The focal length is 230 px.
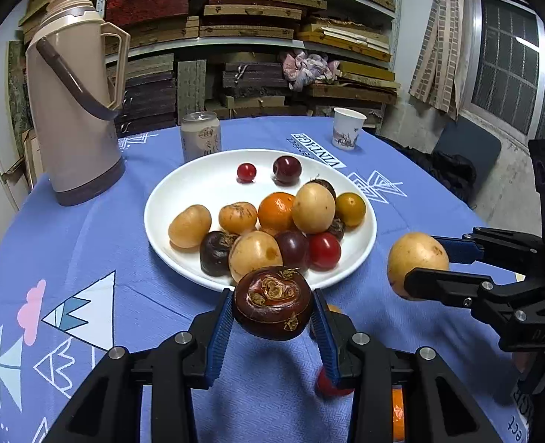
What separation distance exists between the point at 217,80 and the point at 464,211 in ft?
4.825

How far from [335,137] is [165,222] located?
0.402 m

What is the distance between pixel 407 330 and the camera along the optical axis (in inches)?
6.68

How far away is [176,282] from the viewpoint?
0.645ft

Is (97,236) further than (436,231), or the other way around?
(436,231)

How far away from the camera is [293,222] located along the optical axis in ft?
0.704

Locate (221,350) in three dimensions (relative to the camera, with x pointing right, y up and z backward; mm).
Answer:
(-21, -51, -80)

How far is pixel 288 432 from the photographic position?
0.349ft

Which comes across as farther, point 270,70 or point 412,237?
point 270,70

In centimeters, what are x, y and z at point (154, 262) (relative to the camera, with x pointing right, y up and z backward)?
(-12.1, -4.0, -21.1)

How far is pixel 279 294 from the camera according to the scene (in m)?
0.105

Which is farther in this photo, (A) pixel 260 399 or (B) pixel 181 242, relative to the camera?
(B) pixel 181 242

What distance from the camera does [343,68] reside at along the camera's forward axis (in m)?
1.159

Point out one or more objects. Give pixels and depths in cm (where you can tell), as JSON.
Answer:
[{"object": "paper cup", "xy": [348, 127], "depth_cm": 44.2}, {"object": "beige thermos", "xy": [76, 94]}, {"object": "drink can", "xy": [201, 135], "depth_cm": 31.3}, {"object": "small brown fruit", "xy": [334, 308]}, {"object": "white plate", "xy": [182, 184], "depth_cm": 28.3}, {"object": "dark brown mangosteen", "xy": [272, 304], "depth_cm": 10.2}]

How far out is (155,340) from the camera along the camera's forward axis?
151 millimetres

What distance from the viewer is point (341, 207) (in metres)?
0.239

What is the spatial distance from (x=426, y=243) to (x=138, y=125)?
4.642 ft

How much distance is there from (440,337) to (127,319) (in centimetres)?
29.6
